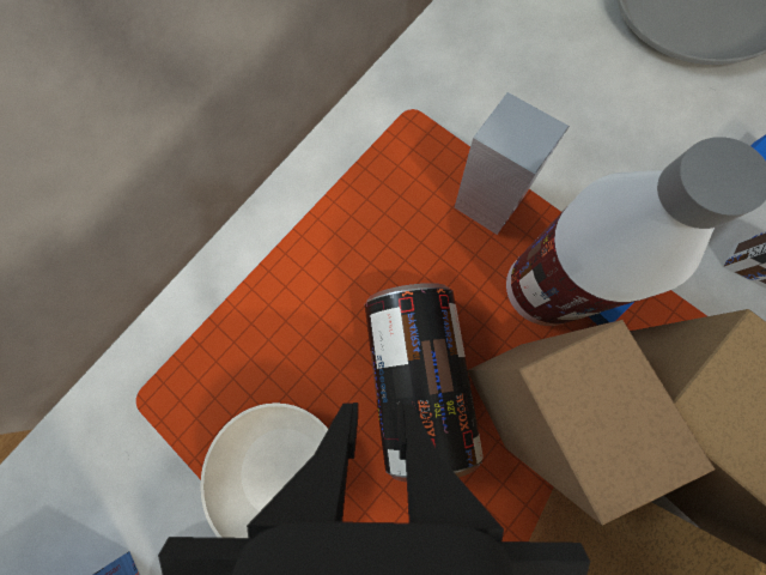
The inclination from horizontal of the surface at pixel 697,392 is 0°.
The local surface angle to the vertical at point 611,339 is 90°.
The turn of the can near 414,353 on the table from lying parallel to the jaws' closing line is 81°.
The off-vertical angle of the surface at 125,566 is 0°.
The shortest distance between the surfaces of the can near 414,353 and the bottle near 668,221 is 5 centimeters.
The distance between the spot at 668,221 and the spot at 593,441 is 9 centimeters.
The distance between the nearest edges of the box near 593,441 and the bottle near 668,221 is 2 centimeters.
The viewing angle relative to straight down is 13°.
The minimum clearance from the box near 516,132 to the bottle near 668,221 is 3 centimeters.
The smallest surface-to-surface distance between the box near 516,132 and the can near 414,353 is 7 centimeters.
